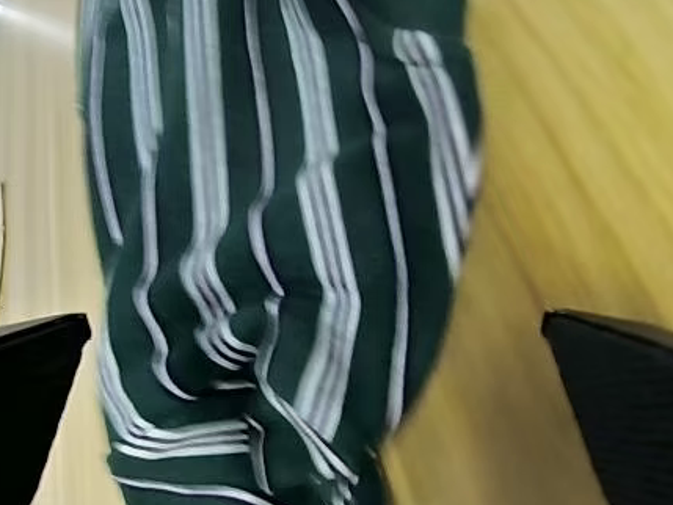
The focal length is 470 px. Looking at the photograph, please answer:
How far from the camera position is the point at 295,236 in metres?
0.126

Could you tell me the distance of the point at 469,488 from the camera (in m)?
0.122

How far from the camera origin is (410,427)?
0.447 ft

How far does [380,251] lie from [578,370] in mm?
53

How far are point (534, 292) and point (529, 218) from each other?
1.9cm

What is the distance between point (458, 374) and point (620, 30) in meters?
0.091

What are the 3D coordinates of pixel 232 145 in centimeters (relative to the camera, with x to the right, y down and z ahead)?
(-3.2, -3.3, 14.6)

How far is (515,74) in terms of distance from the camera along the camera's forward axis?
13.2 cm

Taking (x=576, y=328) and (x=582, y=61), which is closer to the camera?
(x=576, y=328)

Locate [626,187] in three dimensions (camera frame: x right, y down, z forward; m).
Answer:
(0.064, -0.014, 0.111)

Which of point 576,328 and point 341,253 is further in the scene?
point 341,253

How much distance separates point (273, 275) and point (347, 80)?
0.190 ft

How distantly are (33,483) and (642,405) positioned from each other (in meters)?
0.095

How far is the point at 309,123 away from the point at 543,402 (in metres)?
0.093

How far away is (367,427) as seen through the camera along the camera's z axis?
0.122 meters

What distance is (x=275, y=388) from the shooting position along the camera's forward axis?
0.126 meters

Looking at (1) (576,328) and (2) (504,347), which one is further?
(2) (504,347)

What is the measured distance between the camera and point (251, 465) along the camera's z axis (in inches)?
5.34

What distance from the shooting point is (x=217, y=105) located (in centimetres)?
15.2

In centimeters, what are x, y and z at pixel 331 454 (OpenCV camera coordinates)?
(-0.1, 5.2, 12.2)

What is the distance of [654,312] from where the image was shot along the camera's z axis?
0.103m
